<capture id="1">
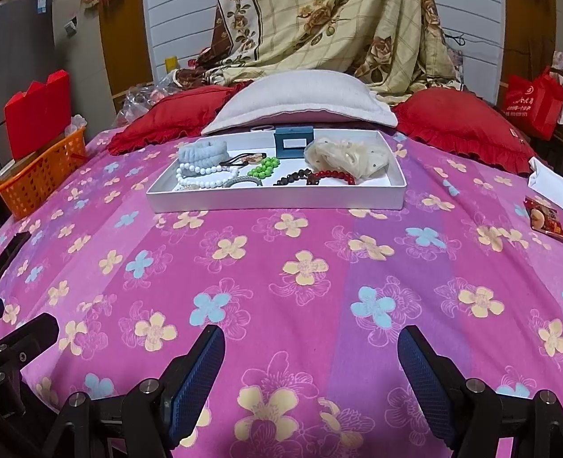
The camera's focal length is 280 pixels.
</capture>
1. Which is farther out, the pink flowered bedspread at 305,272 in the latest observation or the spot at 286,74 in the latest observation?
The spot at 286,74 in the latest observation
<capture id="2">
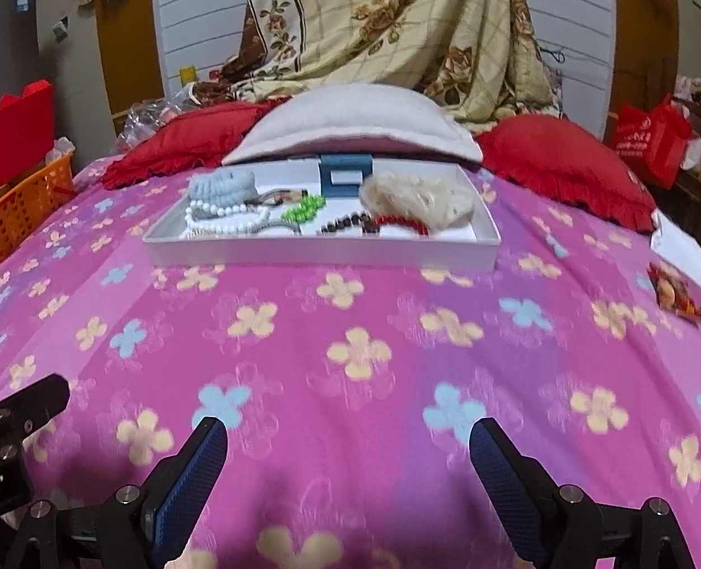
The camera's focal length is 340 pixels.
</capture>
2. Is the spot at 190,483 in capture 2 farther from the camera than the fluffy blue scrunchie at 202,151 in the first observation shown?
No
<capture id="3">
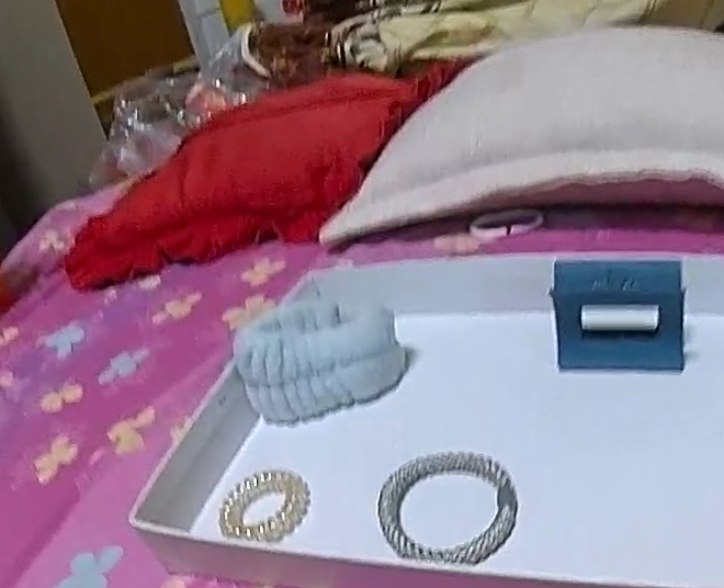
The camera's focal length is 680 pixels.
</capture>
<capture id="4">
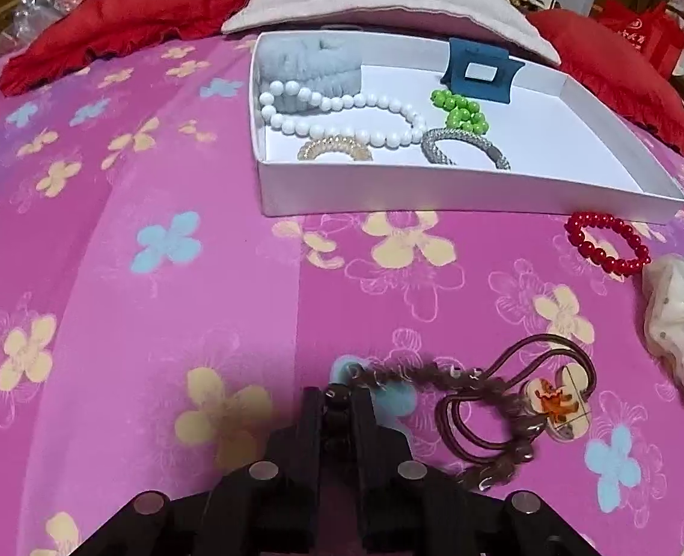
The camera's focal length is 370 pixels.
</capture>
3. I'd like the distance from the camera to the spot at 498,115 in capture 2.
About 38.2 inches
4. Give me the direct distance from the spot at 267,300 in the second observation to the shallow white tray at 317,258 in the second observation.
About 2.3 inches
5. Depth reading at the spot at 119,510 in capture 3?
About 13.1 inches
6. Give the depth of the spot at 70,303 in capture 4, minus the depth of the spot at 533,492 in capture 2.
3.0 inches
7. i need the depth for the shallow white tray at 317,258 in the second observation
About 11.7 inches
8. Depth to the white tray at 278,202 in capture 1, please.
About 13.0 inches
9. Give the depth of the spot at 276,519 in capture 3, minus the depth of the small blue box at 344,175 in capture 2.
-5.1 inches
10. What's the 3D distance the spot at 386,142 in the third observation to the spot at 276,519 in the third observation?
About 14.3 inches
